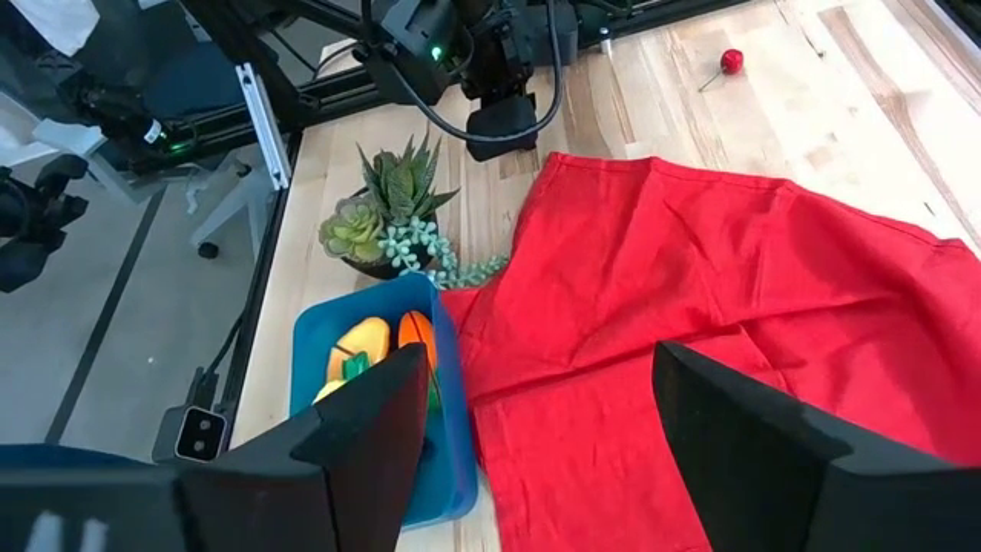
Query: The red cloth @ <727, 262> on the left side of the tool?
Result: nope
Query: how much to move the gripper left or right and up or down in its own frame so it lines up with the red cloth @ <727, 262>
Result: 17.2 centimetres right and 7.5 centimetres down
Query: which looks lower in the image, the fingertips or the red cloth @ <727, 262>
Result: the fingertips
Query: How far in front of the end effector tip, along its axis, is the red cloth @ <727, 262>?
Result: about 28.5 centimetres
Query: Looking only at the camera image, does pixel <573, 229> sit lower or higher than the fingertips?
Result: higher
